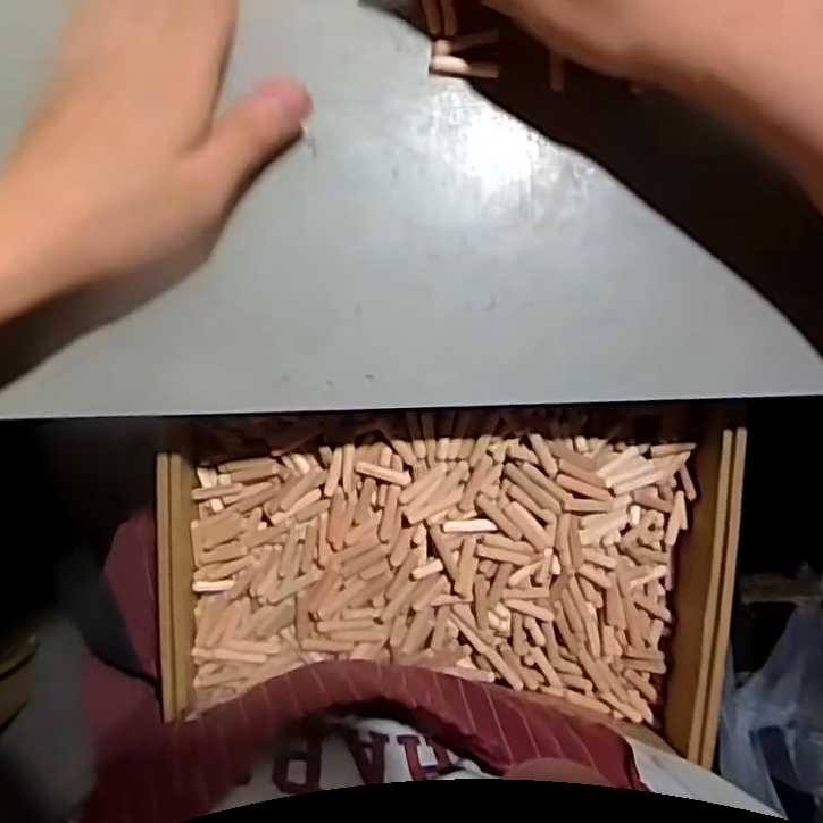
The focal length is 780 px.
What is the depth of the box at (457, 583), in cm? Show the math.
Edges: (157, 576), (736, 576)
Real span ≈ 31.0 cm
Span in pixels = 736 - 157 = 579 px
Distance from the camera = focal length × real span / span in pixels = 780 × 31.0 / 579 = 41.8 cm
